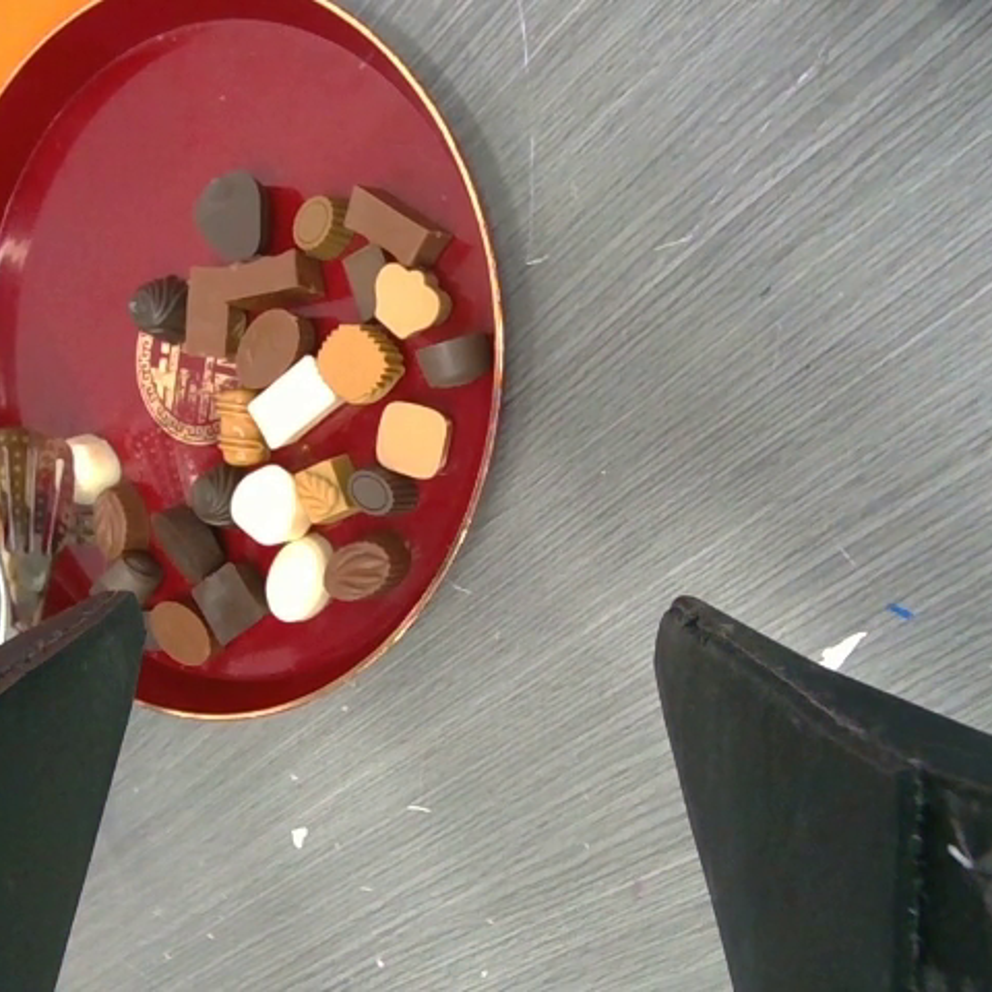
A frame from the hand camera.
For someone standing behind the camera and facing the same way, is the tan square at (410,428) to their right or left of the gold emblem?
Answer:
right
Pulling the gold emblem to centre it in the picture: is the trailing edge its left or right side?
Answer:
left
